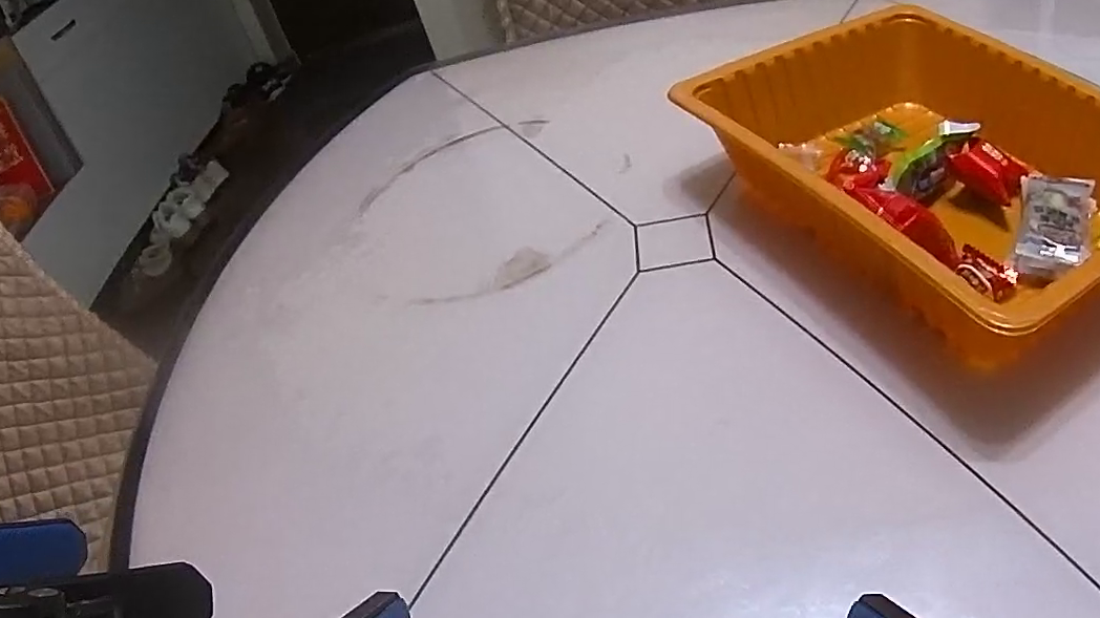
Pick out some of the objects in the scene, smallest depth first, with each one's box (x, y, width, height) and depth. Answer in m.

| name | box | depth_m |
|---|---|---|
| wrapped candy | [1013, 175, 83, 104] | 0.373 |
| wrapped candy | [851, 188, 107, 80] | 0.374 |
| wrapped candy | [955, 246, 64, 56] | 0.376 |
| wrapped candy | [947, 136, 84, 71] | 0.406 |
| wrapped candy | [888, 121, 91, 83] | 0.419 |
| wrapped candy | [825, 148, 66, 43] | 0.450 |
| wrapped candy | [831, 118, 76, 38] | 0.469 |

